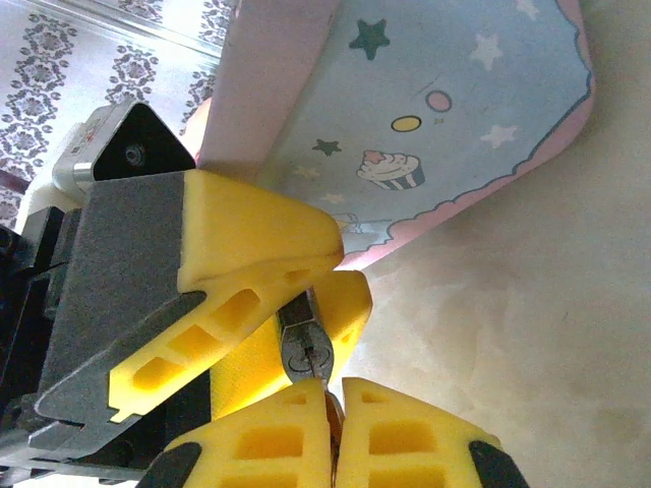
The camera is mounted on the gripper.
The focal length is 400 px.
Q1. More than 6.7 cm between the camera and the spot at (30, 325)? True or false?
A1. True

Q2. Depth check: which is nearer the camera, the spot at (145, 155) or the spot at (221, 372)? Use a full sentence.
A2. Of the spot at (221, 372) and the spot at (145, 155), the one nearer the lens is the spot at (221, 372).

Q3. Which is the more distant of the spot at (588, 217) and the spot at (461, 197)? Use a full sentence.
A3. Seen from the camera, of the spot at (588, 217) and the spot at (461, 197) the further one is the spot at (461, 197).

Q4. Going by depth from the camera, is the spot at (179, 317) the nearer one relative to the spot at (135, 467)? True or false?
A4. True

